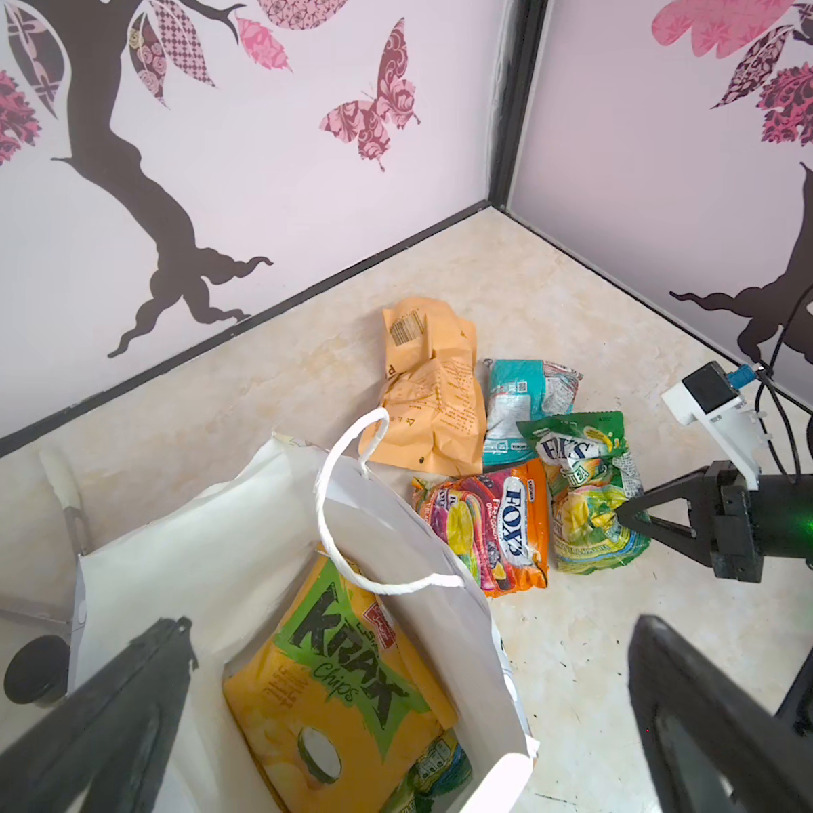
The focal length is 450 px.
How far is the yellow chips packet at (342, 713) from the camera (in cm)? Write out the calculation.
Physical size ≈ 14.0 cm
Edges: (264, 644), (407, 770)
Size in pixels = √((407 - 264)² + (770 - 644)²) = 191 px
Distance = focal length × physical size / size in pixels = 450 × 14.0 / 191 = 33.0 cm
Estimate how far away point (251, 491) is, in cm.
27.2
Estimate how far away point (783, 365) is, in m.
0.66
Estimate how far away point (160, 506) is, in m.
0.51
